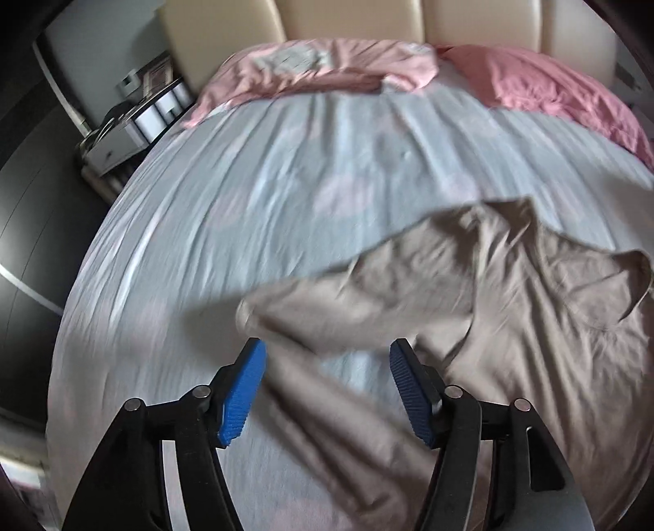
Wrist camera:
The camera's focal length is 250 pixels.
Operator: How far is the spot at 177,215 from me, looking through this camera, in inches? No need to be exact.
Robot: 13
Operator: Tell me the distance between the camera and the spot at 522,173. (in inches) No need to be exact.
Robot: 9
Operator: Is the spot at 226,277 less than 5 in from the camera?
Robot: nope
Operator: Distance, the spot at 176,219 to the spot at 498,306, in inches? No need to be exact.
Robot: 16
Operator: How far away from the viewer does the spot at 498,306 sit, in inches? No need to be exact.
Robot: 7
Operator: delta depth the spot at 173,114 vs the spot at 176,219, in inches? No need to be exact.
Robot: 15
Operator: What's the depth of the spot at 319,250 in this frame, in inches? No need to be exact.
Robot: 9
